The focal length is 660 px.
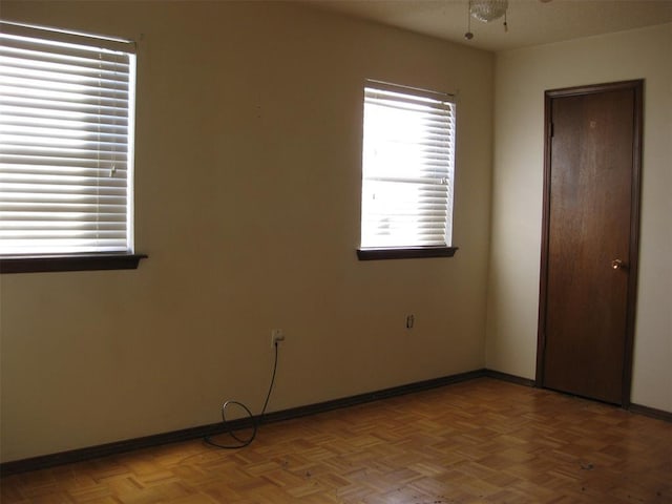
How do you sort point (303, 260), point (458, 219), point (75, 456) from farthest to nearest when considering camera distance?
point (458, 219), point (303, 260), point (75, 456)

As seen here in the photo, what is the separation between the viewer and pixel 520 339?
16.2ft

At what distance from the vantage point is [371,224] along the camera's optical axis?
438cm

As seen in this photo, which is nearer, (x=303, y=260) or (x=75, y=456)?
(x=75, y=456)

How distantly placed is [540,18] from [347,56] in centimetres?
122

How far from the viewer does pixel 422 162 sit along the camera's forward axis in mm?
4656

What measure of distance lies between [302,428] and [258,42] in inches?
88.1

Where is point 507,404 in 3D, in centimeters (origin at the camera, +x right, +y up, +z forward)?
(116, -103, 442)

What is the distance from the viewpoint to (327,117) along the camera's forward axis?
13.4 feet

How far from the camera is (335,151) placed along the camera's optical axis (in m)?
4.12

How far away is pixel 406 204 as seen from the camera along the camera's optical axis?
180 inches

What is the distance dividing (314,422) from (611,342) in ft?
6.83

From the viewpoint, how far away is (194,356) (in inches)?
141

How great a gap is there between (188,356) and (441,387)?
208 centimetres

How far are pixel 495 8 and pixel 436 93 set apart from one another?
1.29m

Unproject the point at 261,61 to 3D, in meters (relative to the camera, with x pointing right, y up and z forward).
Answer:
(-0.42, 1.09, 3.75)

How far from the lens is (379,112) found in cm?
438

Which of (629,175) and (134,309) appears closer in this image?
(134,309)

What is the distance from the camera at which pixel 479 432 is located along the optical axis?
3854mm

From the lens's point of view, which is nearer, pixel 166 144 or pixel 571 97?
pixel 166 144

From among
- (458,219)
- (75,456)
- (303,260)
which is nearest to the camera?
(75,456)

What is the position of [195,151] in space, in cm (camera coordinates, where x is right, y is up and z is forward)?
(-75, 54, 352)

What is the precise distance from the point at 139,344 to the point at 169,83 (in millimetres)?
1366
